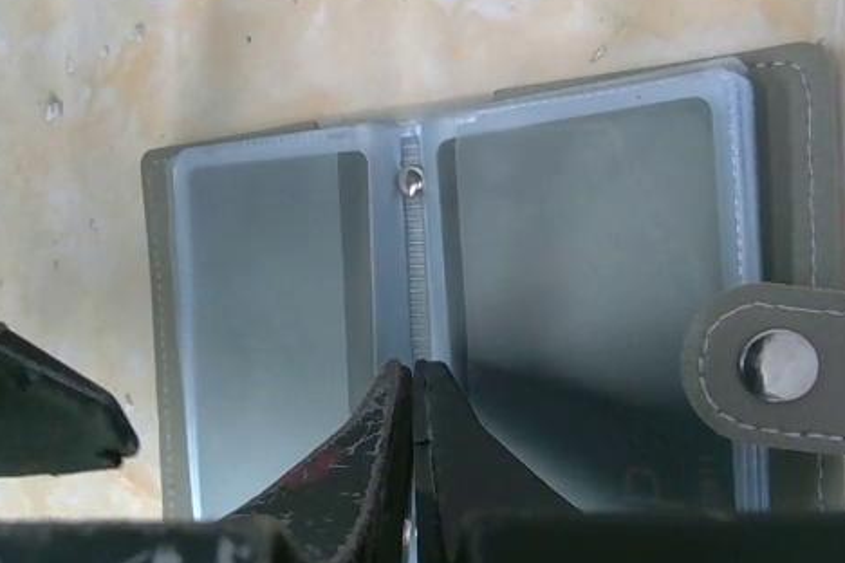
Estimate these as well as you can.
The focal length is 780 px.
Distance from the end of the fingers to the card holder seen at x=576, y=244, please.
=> About 0.039 m.
